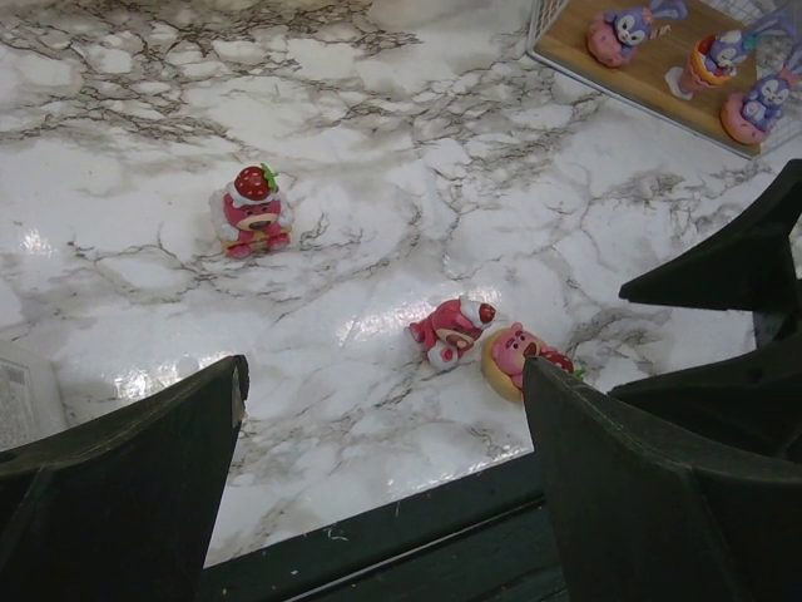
**Question:** Quick check: width of the small red toy @ (449, 331)? Use mm. Format: JSON
**Answer:** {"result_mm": 37}

**Question:** Say the depth of the small red toy @ (449, 331). Use mm. Format: JSON
**Answer:** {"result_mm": 338}

